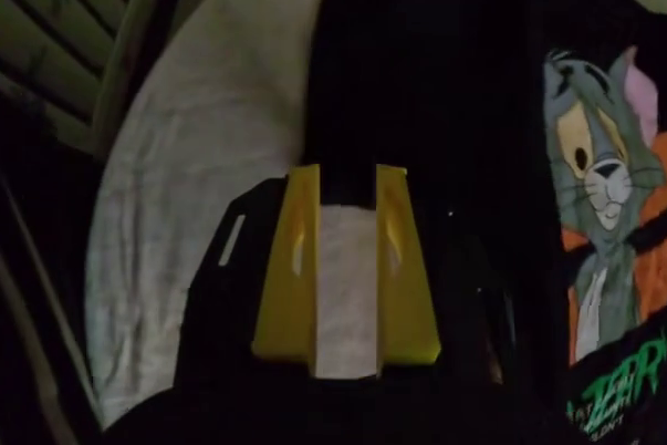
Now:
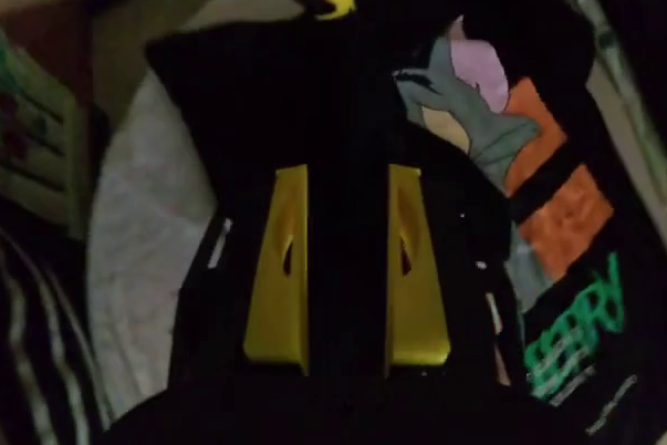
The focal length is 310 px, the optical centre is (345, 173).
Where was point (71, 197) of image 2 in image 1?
[121, 46]
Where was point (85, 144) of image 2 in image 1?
[156, 4]
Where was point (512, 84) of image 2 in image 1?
[660, 130]
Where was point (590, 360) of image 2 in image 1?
[624, 410]
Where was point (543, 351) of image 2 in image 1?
[608, 386]
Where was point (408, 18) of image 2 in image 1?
[601, 21]
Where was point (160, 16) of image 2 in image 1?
out of view
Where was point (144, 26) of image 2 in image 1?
out of view
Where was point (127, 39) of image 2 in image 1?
out of view
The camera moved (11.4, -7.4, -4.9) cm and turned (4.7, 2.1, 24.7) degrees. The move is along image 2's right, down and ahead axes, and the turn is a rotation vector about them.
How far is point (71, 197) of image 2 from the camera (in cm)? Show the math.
In image 1: (121, 46)
Lens distortion: too large to triangulate
Estimated depth: about 74.7 cm
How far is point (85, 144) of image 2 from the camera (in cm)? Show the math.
In image 1: (156, 4)
Lens distortion: too large to triangulate
Estimated depth: about 92.5 cm
